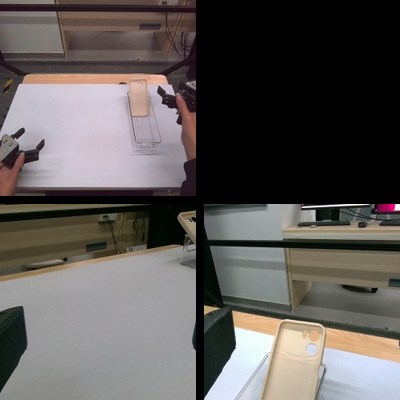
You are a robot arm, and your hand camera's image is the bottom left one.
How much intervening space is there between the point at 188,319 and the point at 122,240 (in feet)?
5.221

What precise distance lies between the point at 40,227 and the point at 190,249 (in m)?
1.190

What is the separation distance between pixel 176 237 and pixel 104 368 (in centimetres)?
138.4

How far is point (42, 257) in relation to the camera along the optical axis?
144.0 cm

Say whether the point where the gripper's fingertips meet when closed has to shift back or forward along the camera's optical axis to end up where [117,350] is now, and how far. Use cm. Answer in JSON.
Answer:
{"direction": "forward", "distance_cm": 9.6}

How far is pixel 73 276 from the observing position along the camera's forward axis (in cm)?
41.0

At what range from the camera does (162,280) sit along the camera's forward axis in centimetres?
38.4

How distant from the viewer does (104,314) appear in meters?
0.274

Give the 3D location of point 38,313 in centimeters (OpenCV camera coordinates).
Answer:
(-9.6, 1.8, 28.0)

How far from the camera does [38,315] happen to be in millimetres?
274

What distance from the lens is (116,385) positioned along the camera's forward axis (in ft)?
0.563

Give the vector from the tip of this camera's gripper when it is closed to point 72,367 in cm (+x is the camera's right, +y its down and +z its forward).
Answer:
(-3.2, 6.3, 7.5)

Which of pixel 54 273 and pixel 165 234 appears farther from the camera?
pixel 165 234

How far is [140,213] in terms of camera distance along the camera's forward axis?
166.5 cm

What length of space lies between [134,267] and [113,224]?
129.0cm

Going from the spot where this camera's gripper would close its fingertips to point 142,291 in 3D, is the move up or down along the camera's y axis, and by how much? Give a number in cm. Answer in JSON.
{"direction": "up", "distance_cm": 2.7}

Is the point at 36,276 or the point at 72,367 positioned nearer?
the point at 72,367

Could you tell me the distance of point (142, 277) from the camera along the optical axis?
15.78 inches

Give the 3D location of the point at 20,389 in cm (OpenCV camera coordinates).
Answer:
(-7.4, 8.4, 16.6)

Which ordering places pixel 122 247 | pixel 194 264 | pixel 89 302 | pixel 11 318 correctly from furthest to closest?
1. pixel 122 247
2. pixel 194 264
3. pixel 89 302
4. pixel 11 318

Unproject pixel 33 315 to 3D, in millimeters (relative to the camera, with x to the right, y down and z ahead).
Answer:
(-101, 21, 274)

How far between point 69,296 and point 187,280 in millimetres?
250

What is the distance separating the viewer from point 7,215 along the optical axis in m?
0.921

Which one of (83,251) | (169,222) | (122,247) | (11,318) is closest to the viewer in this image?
(11,318)

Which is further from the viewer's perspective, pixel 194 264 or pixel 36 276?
pixel 194 264

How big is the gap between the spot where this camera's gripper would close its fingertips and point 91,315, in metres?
0.160

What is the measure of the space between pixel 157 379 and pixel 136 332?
0.070 meters
